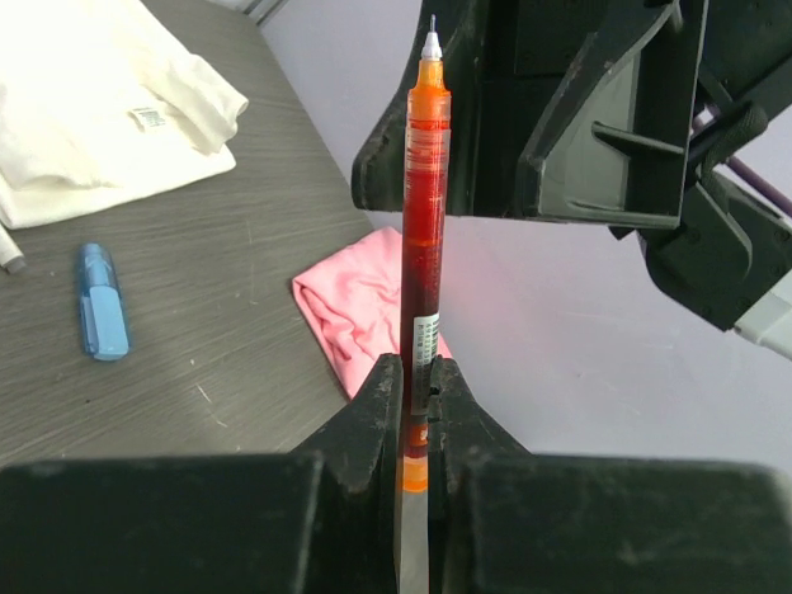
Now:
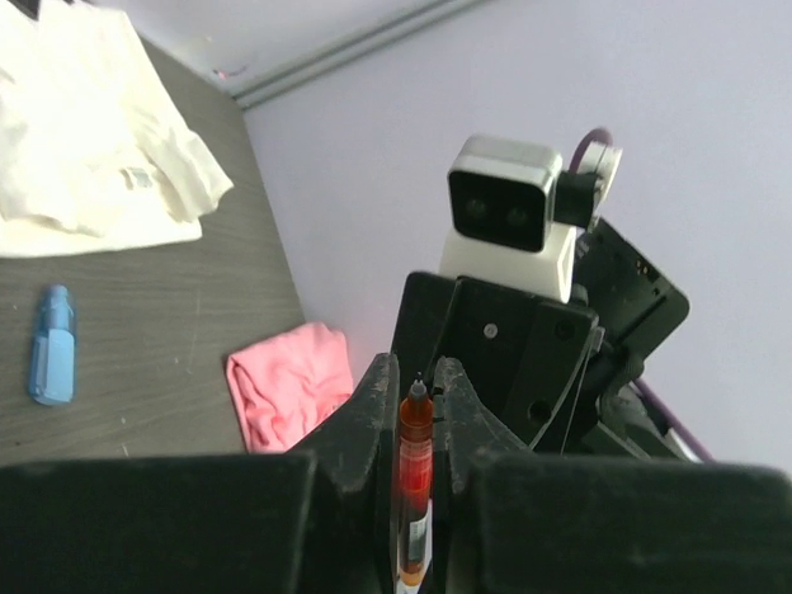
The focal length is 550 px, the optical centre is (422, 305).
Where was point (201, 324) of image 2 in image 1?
[256, 253]
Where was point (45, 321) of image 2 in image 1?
[84, 281]
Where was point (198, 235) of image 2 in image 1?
[232, 164]
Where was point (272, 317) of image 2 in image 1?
[335, 232]
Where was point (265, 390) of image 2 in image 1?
[338, 306]
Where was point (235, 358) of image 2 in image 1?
[299, 281]
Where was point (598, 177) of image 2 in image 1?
moved
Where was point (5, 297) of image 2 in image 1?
[39, 266]
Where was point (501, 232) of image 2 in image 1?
moved
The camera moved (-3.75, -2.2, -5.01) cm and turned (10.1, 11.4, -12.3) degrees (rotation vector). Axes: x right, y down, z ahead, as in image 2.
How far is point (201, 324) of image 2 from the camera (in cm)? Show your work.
Match in image 1: (256, 253)
Lens distortion: small
With the camera's turn undone = (256, 253) rotated by (-10.1, -11.4, 12.3) degrees = (135, 300)
Shift in x = 135 − 201 = -66 px
Pixels from centre = 135 − 422 = -287 px
Depth = (focal length × move right − pixels from centre × move ahead) ÷ shift = (550 × (-3.75) − (-287) × (-5.01)) ÷ (-66) = (-2062.5 − 1437.87) ÷ (-66) = -3500.37 ÷ (-66) = 53.0 cm
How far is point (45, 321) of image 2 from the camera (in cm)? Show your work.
Match in image 1: (84, 281)
Lens distortion: small
With the camera's turn undone = (84, 281) rotated by (-10.1, -11.4, 12.3) degrees = (-83, 286)
Shift in x = -83 − 45 = -128 px
Pixels from centre = -83 − 422 = -505 px
Depth = (focal length × move right − pixels from centre × move ahead) ÷ shift = (550 × (-3.75) − (-505) × (-5.01)) ÷ (-128) = (-2062.5 − 2530.05) ÷ (-128) = -4592.55 ÷ (-128) = 35.9 cm
